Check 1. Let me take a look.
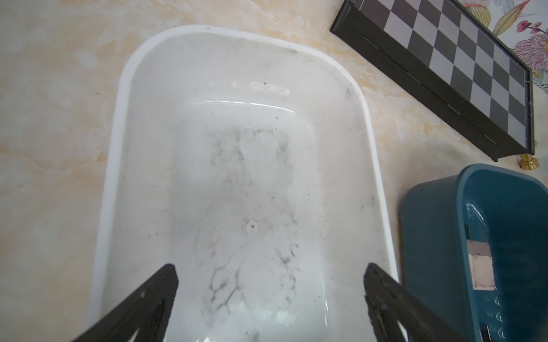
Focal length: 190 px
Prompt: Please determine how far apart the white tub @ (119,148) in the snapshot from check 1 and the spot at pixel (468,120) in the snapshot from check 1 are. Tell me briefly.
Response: Straight line: 383 mm.

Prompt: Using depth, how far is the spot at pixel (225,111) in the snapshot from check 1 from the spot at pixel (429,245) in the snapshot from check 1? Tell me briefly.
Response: About 219 mm apart.

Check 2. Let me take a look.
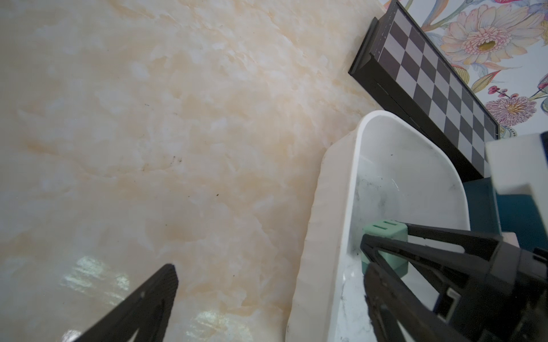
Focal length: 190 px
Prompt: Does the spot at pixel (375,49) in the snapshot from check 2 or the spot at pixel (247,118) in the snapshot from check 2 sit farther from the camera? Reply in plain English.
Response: The spot at pixel (375,49) in the snapshot from check 2, I'd say.

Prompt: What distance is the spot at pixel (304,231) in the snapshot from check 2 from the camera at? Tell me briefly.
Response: Somewhere near 192 mm.

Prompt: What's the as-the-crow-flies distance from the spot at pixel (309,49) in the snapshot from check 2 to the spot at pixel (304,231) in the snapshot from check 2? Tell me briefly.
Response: 217 mm

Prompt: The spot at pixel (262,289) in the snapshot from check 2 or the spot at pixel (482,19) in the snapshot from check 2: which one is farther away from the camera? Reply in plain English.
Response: Looks like the spot at pixel (482,19) in the snapshot from check 2.

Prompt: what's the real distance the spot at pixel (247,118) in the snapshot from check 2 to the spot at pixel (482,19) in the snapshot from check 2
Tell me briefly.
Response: Estimated: 480 mm.

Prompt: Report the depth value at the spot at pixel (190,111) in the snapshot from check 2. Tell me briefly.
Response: Somewhere near 173 mm.

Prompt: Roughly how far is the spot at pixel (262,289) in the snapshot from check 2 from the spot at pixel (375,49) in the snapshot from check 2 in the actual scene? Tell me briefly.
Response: roughly 296 mm

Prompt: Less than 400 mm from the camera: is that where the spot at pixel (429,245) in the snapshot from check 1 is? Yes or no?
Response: yes

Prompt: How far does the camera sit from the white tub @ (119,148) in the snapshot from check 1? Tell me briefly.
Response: 94 mm or so.

